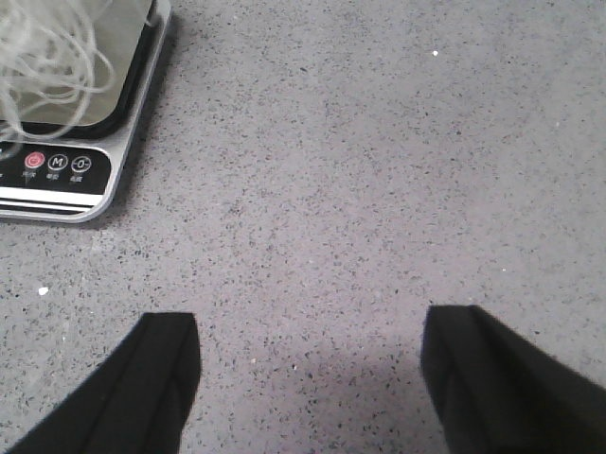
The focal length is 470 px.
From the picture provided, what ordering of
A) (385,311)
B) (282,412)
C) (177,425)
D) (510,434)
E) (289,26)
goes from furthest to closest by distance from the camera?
(289,26)
(385,311)
(282,412)
(177,425)
(510,434)

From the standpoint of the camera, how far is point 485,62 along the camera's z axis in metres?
0.373

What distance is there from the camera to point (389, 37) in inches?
15.18

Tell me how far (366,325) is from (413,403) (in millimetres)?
46

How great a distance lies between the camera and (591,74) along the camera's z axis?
370mm

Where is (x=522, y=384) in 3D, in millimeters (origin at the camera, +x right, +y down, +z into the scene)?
(37, 28, 79)

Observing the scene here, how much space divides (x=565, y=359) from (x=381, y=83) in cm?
22.4

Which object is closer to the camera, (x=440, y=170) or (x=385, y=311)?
(x=385, y=311)

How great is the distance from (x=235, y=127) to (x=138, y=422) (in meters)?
0.270

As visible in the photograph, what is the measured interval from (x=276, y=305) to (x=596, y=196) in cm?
22.6

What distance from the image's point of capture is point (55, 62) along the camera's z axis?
0.312 meters

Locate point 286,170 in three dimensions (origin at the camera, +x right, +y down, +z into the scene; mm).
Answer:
(-9, -31, 319)

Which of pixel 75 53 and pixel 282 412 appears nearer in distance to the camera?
pixel 282 412

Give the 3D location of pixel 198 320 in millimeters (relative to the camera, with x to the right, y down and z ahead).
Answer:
(-58, 59, 267)

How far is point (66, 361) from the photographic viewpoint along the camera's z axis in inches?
10.01

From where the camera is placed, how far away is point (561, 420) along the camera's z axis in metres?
0.069

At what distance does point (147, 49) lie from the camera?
1.101 ft

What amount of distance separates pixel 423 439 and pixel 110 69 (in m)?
0.291

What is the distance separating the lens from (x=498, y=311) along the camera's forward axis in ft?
0.898

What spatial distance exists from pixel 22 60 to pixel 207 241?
0.176 m

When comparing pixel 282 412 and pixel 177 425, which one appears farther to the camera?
pixel 282 412

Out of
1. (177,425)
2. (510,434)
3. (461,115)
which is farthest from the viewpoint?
(461,115)

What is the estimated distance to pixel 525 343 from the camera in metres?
0.087
